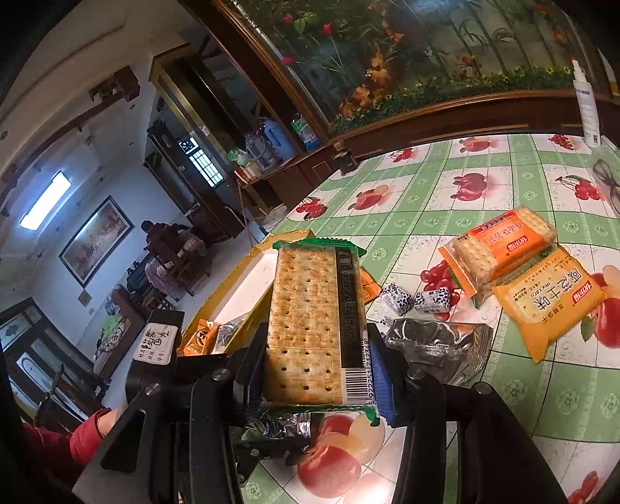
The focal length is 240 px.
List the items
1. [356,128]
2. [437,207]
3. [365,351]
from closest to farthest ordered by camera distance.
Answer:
[365,351]
[437,207]
[356,128]

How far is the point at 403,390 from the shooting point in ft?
0.23

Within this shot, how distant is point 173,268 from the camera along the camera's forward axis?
287.8 centimetres

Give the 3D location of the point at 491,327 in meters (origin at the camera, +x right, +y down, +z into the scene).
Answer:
(0.147, 0.051, 0.157)

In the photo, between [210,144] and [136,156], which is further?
[136,156]

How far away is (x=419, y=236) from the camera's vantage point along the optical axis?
0.967ft

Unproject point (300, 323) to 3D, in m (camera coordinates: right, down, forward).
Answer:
(-0.007, 0.026, 0.109)

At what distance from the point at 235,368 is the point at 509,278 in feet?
0.72

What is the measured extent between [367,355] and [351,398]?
21 millimetres

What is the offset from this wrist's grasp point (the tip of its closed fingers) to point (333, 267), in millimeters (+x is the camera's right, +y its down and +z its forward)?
(9, -36, 5)

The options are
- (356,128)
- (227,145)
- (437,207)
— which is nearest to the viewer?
(437,207)

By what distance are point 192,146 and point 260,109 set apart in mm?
3279

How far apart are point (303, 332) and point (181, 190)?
5.21 m

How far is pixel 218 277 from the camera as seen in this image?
2.91 meters

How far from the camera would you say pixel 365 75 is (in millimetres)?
949

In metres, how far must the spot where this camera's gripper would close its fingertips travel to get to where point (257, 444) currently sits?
0.12

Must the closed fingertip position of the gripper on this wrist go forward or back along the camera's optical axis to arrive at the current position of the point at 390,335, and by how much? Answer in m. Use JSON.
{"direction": "forward", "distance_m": 0.058}

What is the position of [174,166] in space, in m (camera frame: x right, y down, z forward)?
(-2.279, -1.618, 3.096)

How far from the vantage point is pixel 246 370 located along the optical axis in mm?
78

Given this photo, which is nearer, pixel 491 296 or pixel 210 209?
pixel 491 296

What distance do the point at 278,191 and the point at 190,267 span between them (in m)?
2.08

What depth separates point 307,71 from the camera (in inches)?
43.99

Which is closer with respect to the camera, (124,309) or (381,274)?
(381,274)

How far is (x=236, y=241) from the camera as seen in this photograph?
3624mm

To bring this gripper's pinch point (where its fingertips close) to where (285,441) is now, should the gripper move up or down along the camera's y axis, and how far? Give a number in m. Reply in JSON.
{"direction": "down", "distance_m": 0.109}

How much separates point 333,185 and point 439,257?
442 mm

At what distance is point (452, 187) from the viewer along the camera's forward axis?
0.33 meters
